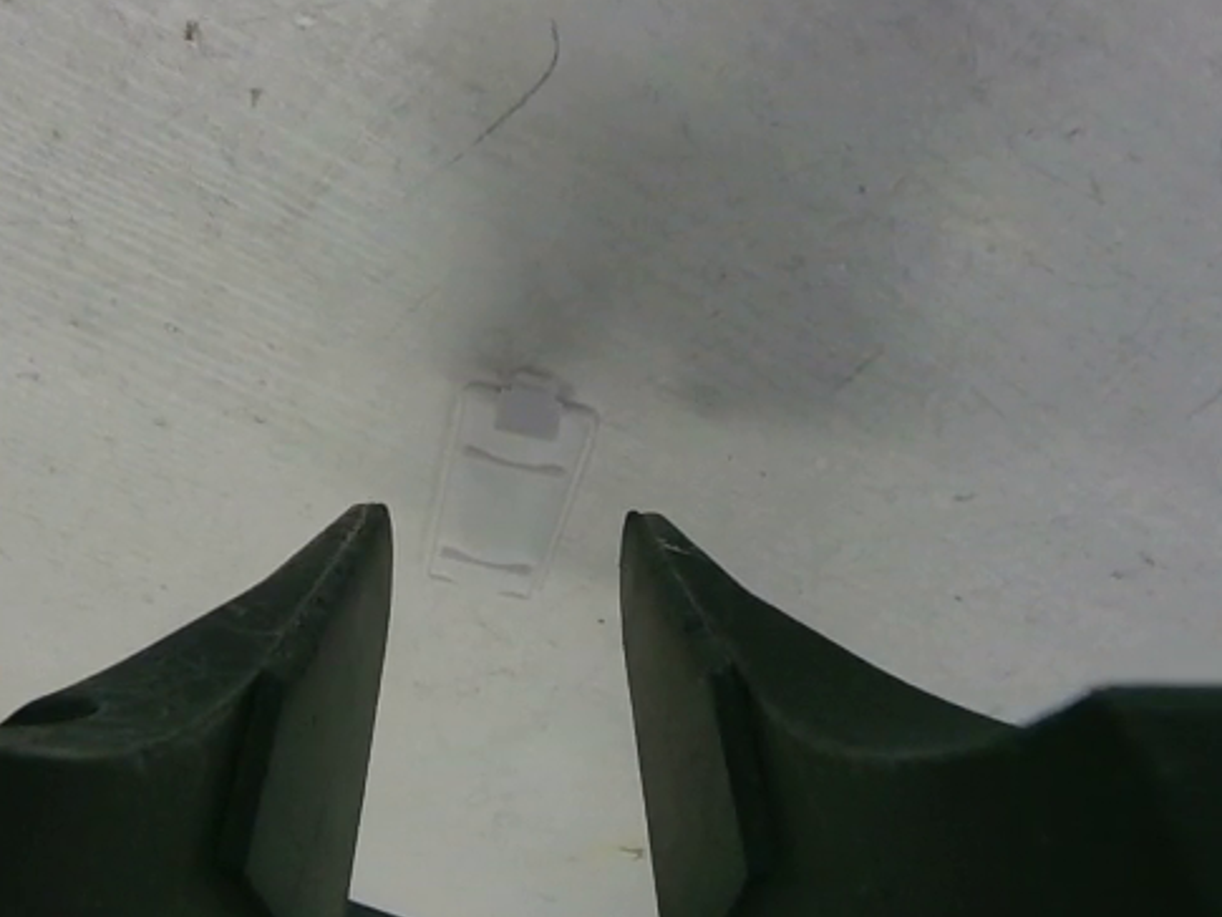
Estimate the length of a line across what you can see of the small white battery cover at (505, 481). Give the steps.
Physical size: about 2.4 cm
Edges: (445, 466), (572, 498)
Size in the image = sqrt((572 - 445)^2 + (498 - 466)^2) = 131 px
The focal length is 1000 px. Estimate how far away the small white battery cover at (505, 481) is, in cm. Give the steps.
Distance = focal length * physical size / size in the image = 1000 * 2.4 / 131 = 18.3 cm
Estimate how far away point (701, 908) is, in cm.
8.1
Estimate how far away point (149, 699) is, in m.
0.07
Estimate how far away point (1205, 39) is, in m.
0.12
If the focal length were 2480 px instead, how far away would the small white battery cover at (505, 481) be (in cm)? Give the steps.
Distance = focal length * physical size / size in the image = 2480 * 2.4 / 131 = 45.4 cm
